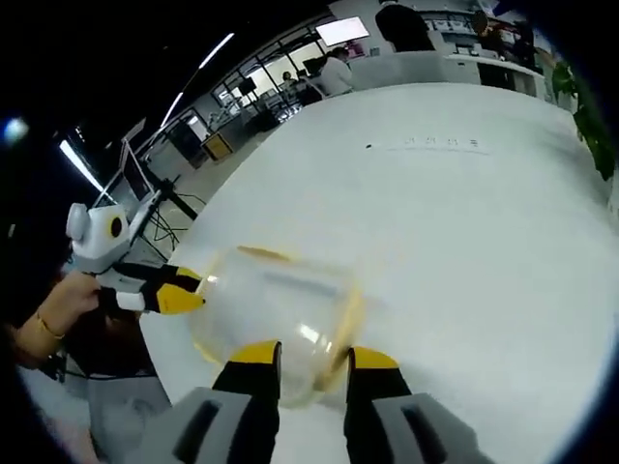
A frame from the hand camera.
Question: nearer the camera? point [325, 222] or point [179, 157]
Reply in plain English.
Answer: Should be point [325, 222].

Question: Which is at less depth: point [420, 237] or point [350, 102]? Reply in plain English.
Answer: It looks like point [420, 237] is nearer.

Question: checking depth order, point [465, 279] or point [216, 92] nearer the camera? Reply in plain English.
Answer: Point [465, 279] is nearer the lens.

Question: Give me the depth of point [386, 208]. Use centimeters. Reply in plain English.
Answer: It's 24.8 cm away.

